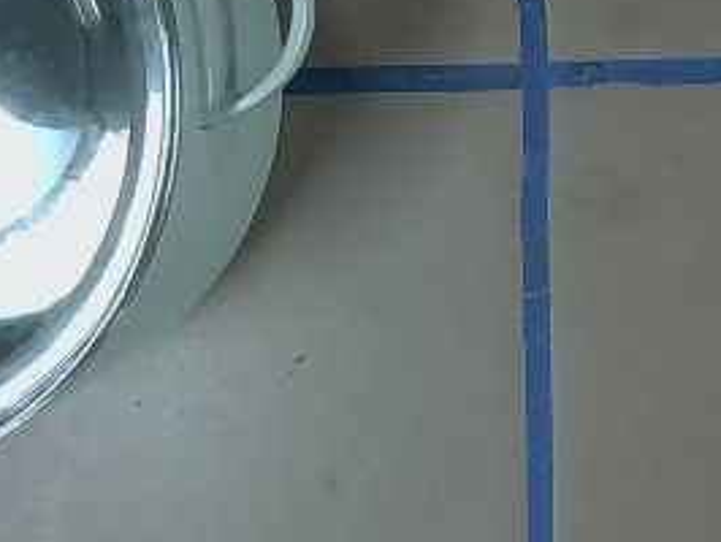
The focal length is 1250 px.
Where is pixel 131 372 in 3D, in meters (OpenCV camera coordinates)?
(-0.088, 0.039, 0.511)

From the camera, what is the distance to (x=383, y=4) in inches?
18.25

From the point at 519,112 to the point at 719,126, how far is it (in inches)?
2.96

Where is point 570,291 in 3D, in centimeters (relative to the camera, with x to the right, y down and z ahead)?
(8.0, 0.8, 47.5)

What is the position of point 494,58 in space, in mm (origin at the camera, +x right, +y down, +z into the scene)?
(50, -79, 461)

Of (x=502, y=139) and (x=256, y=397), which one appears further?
(x=256, y=397)

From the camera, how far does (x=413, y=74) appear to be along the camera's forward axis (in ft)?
1.533

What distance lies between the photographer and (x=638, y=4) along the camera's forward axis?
44.7cm

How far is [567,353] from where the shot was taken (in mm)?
480

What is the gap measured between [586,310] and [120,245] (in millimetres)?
189

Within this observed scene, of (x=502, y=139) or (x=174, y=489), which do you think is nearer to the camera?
(x=502, y=139)

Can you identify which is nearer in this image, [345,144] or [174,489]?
[345,144]

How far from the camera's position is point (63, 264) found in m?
0.437

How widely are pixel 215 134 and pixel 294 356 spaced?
0.448 ft

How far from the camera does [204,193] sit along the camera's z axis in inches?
15.58

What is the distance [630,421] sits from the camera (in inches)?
18.96

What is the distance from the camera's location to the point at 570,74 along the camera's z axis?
1.499 feet

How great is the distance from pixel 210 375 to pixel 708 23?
23.5 centimetres

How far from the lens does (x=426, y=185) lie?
0.475 meters

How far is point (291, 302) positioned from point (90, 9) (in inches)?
5.21
